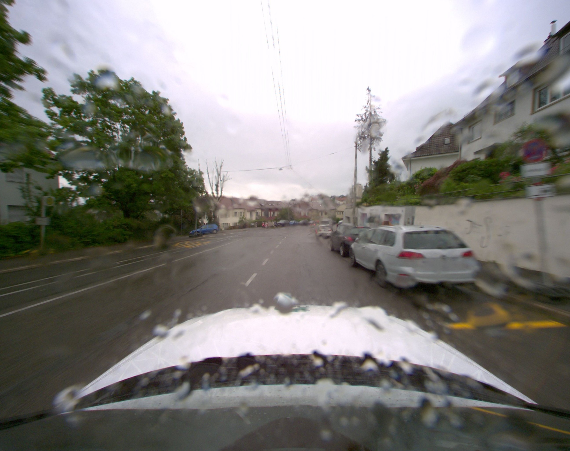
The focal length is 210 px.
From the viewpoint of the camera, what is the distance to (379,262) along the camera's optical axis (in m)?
5.20

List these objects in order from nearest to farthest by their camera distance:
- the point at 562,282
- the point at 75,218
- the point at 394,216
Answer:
the point at 562,282 → the point at 75,218 → the point at 394,216

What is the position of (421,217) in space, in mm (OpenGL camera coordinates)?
(6919, 372, -11162)

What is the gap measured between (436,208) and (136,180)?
1736 centimetres

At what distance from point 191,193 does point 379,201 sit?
16.3 meters

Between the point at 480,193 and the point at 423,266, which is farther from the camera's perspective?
the point at 480,193

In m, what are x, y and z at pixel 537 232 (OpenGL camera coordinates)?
(6.72, -0.21, -5.76)

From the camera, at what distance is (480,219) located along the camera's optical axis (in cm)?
758

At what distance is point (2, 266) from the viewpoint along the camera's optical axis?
692 centimetres

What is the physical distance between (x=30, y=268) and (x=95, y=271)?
260 centimetres

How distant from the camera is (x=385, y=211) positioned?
15812 mm

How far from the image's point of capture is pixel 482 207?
752cm

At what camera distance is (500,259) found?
266 inches

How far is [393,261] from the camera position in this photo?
4.59 m

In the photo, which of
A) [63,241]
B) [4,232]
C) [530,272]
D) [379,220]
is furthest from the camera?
[379,220]

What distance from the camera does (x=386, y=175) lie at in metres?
38.1

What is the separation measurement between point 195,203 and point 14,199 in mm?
10872

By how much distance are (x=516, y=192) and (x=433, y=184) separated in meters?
6.38

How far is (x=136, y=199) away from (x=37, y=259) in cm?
1006

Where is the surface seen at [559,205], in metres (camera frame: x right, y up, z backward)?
(6.78, 0.46, -5.34)

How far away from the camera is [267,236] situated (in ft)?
77.2

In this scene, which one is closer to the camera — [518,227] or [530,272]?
[530,272]

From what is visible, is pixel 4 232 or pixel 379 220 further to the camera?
pixel 379 220
